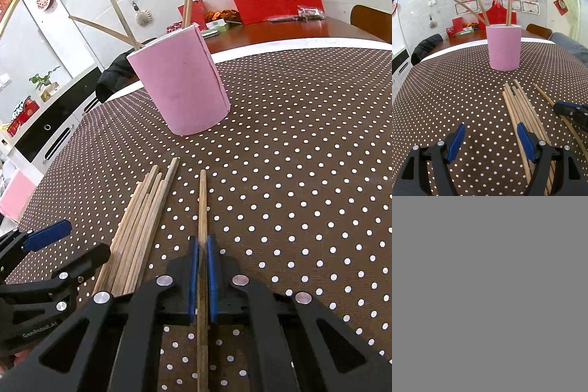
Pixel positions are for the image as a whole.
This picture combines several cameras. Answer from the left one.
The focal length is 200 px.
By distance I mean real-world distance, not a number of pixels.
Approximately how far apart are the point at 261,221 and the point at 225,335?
2.93 inches

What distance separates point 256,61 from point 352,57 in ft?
0.58

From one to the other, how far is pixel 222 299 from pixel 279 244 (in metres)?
0.06

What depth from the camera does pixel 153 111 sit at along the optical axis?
0.30m

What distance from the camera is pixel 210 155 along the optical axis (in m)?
0.18

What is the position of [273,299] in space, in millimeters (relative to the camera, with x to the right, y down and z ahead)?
(29, 40, 66)

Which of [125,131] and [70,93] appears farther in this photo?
[70,93]

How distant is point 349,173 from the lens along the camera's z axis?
11.3 centimetres

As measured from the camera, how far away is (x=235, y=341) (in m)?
0.09

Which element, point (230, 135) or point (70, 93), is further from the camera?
point (70, 93)

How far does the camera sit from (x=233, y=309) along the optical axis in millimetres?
67

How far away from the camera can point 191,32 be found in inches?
5.55

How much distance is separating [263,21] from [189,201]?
0.94 metres

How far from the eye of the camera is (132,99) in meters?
0.40

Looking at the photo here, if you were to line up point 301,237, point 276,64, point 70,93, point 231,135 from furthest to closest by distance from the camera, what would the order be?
point 70,93, point 276,64, point 231,135, point 301,237

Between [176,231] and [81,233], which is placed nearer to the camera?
[176,231]

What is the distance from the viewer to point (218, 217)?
0.14 metres

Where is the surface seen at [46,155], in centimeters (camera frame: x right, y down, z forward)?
(-87.1, -22.8, 92.8)

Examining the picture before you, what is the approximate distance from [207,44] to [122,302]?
71.3cm

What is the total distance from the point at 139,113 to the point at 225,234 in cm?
28.4

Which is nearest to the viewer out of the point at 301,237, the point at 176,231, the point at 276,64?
the point at 301,237

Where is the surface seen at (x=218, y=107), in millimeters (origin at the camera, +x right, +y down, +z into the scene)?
(24, -95, 201)

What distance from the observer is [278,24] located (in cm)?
48.5
